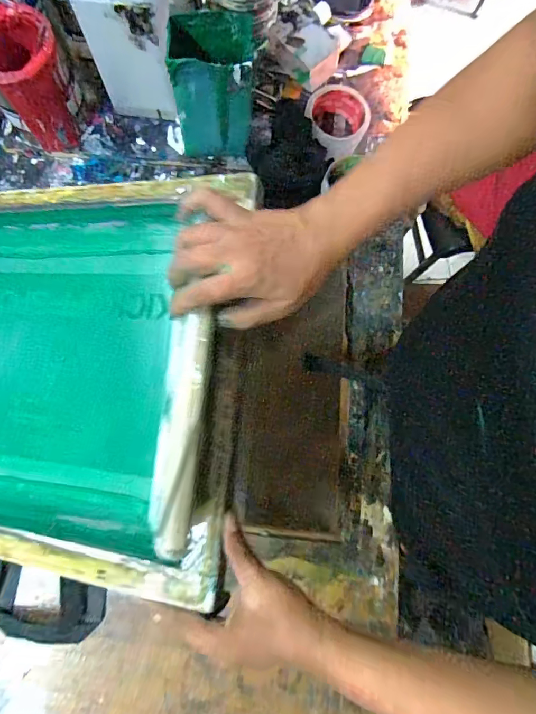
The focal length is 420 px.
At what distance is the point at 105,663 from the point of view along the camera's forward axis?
55.2 cm

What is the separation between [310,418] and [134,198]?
1.189ft

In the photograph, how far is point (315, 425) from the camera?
23.60 inches

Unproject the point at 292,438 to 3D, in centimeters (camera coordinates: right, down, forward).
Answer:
(3.1, 10.6, 59.8)

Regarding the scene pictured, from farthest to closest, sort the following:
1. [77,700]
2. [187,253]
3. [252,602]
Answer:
[77,700] → [252,602] → [187,253]

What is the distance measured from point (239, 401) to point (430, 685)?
1.113ft

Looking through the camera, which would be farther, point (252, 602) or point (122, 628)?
point (122, 628)

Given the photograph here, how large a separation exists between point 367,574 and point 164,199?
516mm

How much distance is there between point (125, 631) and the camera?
56.6 cm

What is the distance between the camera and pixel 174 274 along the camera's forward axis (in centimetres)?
33.1

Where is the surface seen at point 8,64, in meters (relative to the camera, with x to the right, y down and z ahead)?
(-0.328, -0.371, 0.475)

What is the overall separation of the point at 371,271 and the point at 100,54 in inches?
18.01

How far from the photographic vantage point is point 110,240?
48.5 centimetres

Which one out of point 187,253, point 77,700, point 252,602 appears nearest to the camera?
point 187,253

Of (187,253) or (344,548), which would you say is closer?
(187,253)

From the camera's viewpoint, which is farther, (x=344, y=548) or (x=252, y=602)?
(x=344, y=548)

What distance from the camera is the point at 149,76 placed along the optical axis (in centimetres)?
51.6

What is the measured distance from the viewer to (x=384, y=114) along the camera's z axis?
62.8 centimetres

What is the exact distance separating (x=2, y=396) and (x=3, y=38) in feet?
1.449

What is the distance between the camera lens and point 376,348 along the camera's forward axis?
59.7 cm

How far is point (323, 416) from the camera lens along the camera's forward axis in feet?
1.966

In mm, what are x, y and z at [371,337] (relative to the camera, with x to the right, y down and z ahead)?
(141, -31, 600)

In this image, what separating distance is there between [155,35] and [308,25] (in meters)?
0.233
